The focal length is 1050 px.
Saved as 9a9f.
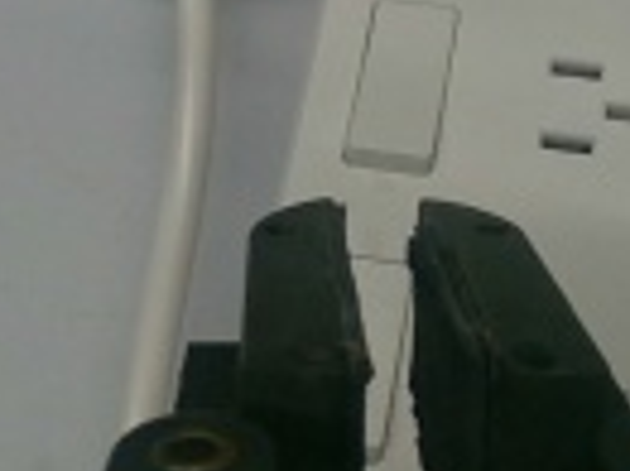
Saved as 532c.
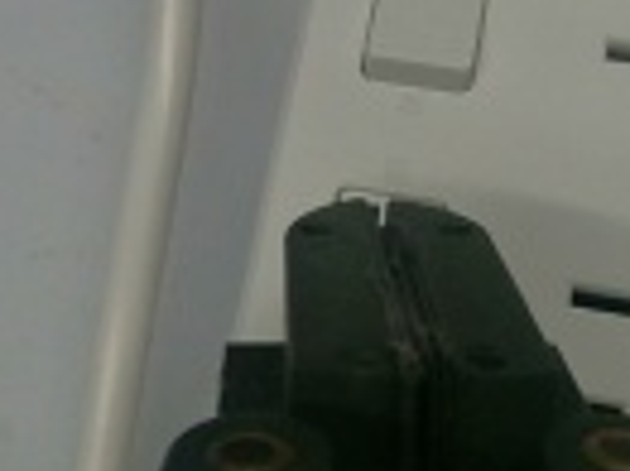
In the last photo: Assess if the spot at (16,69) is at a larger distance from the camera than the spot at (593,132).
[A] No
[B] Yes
B
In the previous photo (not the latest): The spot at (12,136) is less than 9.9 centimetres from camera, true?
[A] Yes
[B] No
B
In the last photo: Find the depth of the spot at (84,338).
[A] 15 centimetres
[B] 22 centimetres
A
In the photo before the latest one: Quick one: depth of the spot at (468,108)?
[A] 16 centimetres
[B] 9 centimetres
A
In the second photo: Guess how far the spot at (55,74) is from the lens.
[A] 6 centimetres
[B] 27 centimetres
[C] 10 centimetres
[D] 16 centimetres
D
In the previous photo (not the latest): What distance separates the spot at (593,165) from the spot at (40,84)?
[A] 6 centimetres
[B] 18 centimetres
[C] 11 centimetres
C
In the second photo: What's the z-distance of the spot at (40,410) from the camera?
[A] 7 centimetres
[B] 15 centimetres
B
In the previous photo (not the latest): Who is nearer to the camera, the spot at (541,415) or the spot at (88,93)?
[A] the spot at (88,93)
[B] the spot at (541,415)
B
